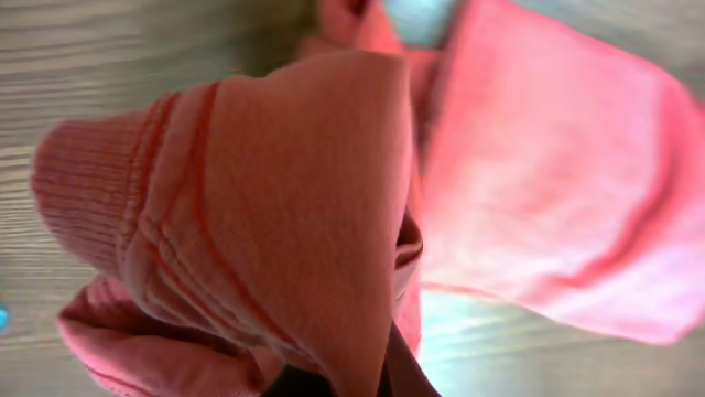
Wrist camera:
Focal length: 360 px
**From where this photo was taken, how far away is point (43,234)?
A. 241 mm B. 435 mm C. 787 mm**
A. 241 mm

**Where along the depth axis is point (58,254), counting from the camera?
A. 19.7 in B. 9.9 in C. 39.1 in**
B. 9.9 in

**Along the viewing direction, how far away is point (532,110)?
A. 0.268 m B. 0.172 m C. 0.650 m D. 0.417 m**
B. 0.172 m

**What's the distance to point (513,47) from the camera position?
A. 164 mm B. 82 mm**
A. 164 mm

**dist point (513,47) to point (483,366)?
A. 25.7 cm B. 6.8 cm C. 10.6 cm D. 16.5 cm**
A. 25.7 cm

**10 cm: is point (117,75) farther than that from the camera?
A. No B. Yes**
B. Yes

